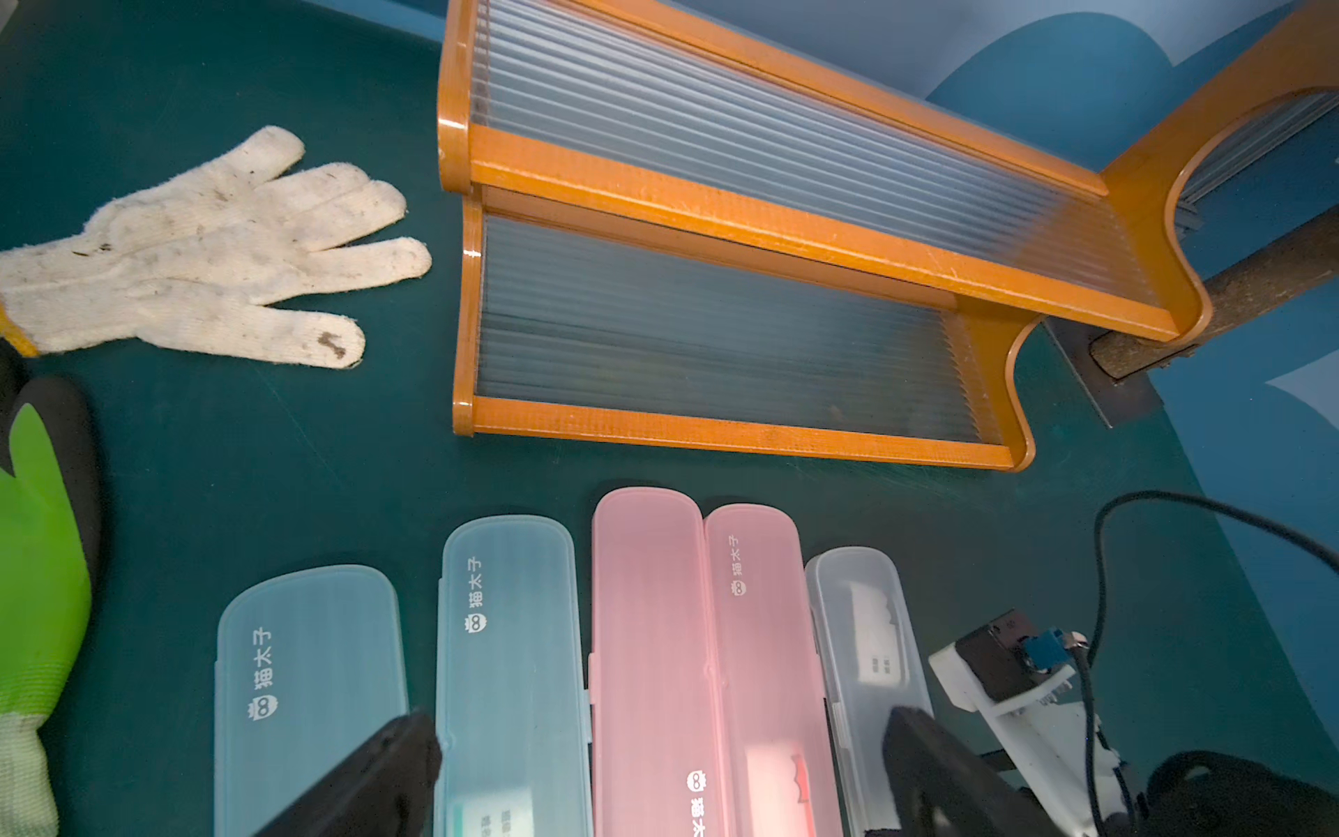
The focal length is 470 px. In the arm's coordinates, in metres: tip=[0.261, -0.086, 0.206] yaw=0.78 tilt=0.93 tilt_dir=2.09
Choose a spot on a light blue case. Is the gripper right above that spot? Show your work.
Light blue case: at (513, 702)
Where the gripper would land: (551, 688)
Gap right in the image: about -0.019 m
Gap up in the image: about -0.006 m
Image right, in the arm's axes = (cos(yaw), sin(yaw)) = (cos(0.78), sin(0.78)) = (0.711, 0.703)
Image up, in the arm's axes = (-sin(yaw), cos(yaw)) = (-0.703, 0.711)
Move = gap right * image right + gap up * image up = -0.019 * (0.711, 0.703) + (-0.006) * (-0.703, 0.711) = (-0.009, -0.018) m
New position = tip + move = (0.261, -0.086) + (-0.009, -0.018) = (0.252, -0.104) m
Length of the move = sqrt((-0.009)^2 + (-0.018)^2) = 0.02012 m
Lined up (within 0.02 m)? 0.02012 >= 0.02, so no
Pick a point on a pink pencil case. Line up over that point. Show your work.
Pink pencil case: at (713, 757)
Where the gripper would land: (551, 688)
Gap right in the image: about 0.095 m
Gap up in the image: about -0.035 m
Image right, in the arm's axes = (cos(yaw), sin(yaw)) = (cos(0.78), sin(0.78)) = (0.711, 0.703)
Image up, in the arm's axes = (-sin(yaw), cos(yaw)) = (-0.703, 0.711)
Move = gap right * image right + gap up * image up = 0.095 * (0.711, 0.703) + (-0.035) * (-0.703, 0.711) = (0.092, 0.042) m
New position = tip + move = (0.261, -0.086) + (0.092, 0.042) = (0.353, -0.044) m
Length of the move = sqrt(0.092^2 + 0.042^2) = 0.101 m
Lined up to begin with (within 0.02 m)? 0.101 >= 0.02, so no
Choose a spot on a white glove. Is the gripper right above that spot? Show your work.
White glove: at (174, 268)
Where the gripper would land: (551, 688)
Gap right in the image: about -0.231 m
Gap up in the image: about 0.206 m
Image right, in the arm's axes = (cos(yaw), sin(yaw)) = (cos(0.78), sin(0.78)) = (0.711, 0.703)
Image up, in the arm's axes = (-sin(yaw), cos(yaw)) = (-0.703, 0.711)
Move = gap right * image right + gap up * image up = -0.231 * (0.711, 0.703) + 0.206 * (-0.703, 0.711) = (-0.309, -0.016) m
New position = tip + move = (0.261, -0.086) + (-0.309, -0.016) = (-0.048, -0.102) m
Length of the move = sqrt((-0.309)^2 + (-0.016)^2) = 0.309 m
Lined up (within 0.02 m)? 0.309 >= 0.02, so no
